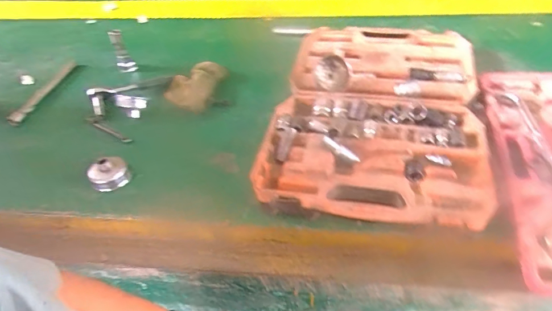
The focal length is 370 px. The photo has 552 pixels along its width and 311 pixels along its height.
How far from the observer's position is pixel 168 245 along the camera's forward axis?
696 millimetres

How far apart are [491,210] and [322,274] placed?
28.8 centimetres

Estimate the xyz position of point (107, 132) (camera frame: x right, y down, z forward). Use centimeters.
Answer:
(-36.4, -4.9, 85.7)

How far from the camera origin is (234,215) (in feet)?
2.193

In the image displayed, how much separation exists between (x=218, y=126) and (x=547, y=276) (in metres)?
0.654

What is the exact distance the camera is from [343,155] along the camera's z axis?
660mm

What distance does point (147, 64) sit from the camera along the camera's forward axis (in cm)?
104.6

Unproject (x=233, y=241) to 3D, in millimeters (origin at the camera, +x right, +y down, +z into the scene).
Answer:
(-75, 156, 676)

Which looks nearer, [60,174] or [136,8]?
[60,174]

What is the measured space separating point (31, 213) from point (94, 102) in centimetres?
29.4

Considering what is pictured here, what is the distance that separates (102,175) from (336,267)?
46.1cm

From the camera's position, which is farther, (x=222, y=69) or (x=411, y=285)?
(x=222, y=69)

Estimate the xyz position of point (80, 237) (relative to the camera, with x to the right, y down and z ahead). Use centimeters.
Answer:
(-36.2, 15.5, 72.7)

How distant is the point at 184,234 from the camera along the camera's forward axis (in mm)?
693

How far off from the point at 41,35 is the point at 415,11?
1.112m

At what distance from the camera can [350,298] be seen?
0.629 metres

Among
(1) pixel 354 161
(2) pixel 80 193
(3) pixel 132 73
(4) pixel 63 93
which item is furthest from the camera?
(3) pixel 132 73

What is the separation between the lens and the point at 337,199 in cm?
59.3

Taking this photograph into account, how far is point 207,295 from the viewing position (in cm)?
71.5

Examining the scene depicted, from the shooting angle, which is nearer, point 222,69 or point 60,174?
point 60,174

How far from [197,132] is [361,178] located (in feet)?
1.279

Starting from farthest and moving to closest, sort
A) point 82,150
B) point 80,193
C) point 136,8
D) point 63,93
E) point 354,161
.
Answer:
1. point 136,8
2. point 63,93
3. point 82,150
4. point 80,193
5. point 354,161

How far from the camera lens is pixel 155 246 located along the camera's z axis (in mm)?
701
